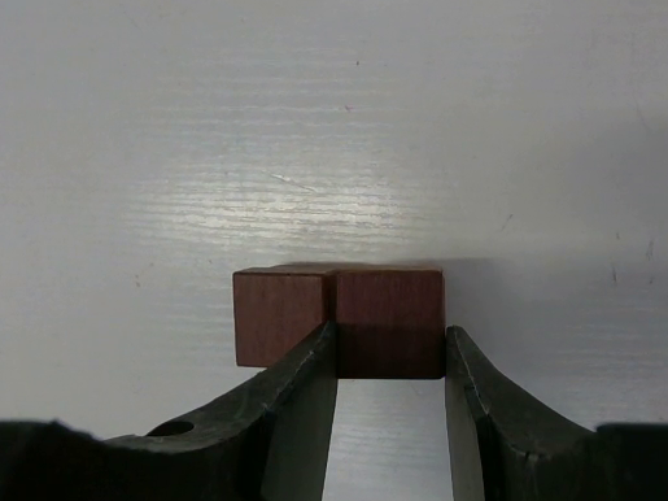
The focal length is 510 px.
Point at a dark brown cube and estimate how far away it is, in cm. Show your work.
Pixel: (389, 308)
Opposite edges: (390, 268), (390, 378)
Apparent span = 378 - 268 = 110 px
Physical span ≈ 3.1 cm
Depth = focal length × physical span / apparent span = 510 × 3.1 / 110 = 14.4 cm
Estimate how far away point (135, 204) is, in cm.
18.7
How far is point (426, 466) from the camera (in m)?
0.184
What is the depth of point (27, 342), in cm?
20.1
